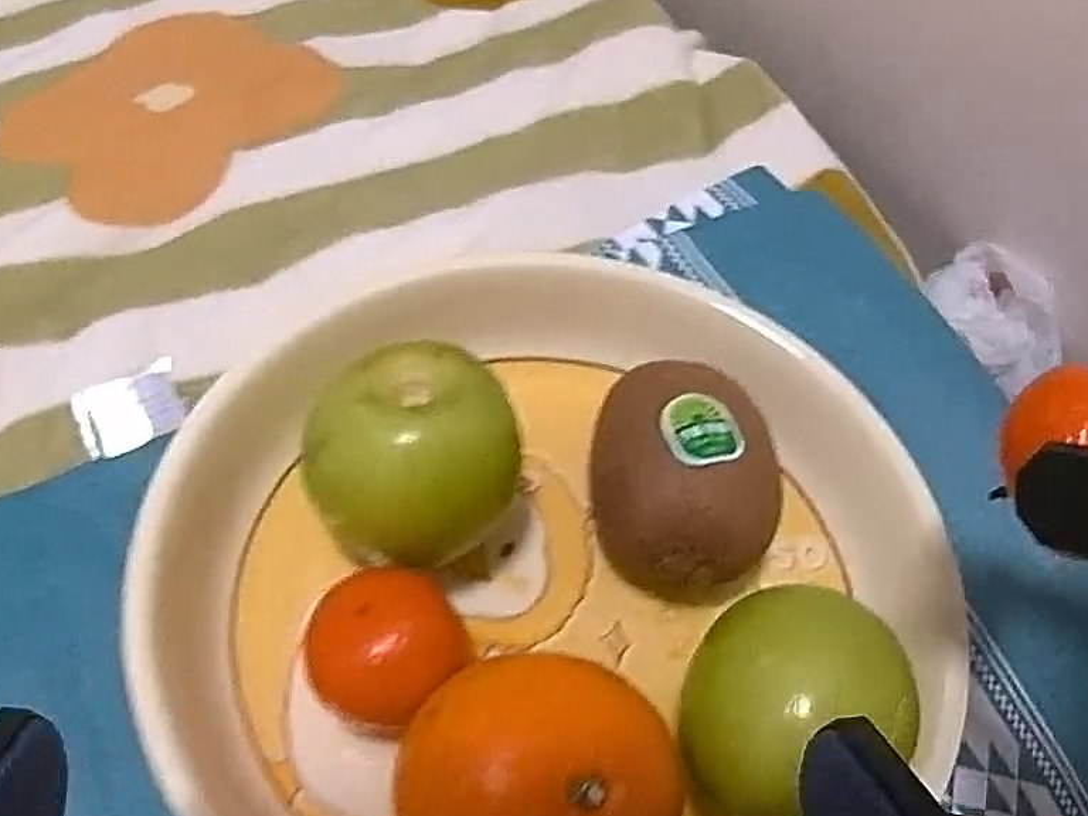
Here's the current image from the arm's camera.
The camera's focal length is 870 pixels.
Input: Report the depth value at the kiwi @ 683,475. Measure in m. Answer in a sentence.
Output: Along the camera's viewing axis, the kiwi @ 683,475 is 0.197 metres out.
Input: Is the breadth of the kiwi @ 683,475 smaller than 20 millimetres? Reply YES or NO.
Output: NO
